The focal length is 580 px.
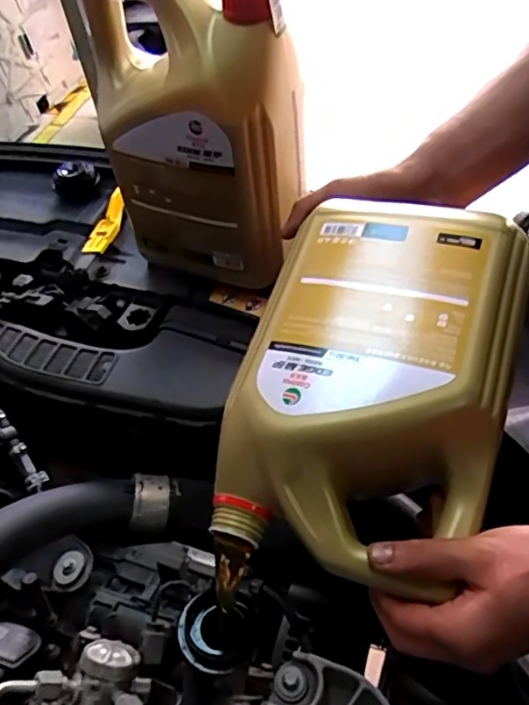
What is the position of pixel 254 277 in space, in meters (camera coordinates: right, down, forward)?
(-0.010, -0.076, 0.588)

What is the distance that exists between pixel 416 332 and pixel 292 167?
0.229m

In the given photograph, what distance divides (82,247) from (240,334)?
0.232 metres

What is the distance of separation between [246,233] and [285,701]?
39.1 centimetres

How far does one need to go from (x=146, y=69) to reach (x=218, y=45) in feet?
0.336

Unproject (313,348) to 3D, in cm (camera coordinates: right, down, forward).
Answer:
(3.3, -0.2, 39.0)

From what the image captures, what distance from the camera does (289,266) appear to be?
1.488 ft

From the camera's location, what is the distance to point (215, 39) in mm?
452

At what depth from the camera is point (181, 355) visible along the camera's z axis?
611 millimetres

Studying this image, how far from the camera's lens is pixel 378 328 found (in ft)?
1.262

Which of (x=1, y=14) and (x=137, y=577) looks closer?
(x=137, y=577)

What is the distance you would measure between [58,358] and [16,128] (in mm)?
2358

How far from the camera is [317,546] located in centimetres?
36.5

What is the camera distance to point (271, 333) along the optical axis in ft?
1.336

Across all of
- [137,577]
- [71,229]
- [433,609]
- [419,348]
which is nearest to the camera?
[433,609]

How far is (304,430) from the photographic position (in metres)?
0.360

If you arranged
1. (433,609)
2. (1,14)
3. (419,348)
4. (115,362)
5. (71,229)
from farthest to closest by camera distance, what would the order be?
1. (1,14)
2. (71,229)
3. (115,362)
4. (419,348)
5. (433,609)

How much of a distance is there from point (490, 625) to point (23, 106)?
2.820 meters

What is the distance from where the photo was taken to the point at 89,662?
43.0cm

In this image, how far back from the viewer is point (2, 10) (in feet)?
7.871

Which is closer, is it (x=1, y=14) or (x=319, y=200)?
(x=319, y=200)

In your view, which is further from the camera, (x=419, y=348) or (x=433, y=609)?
(x=419, y=348)

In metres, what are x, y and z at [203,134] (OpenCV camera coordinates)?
(-0.049, -0.175, 0.475)
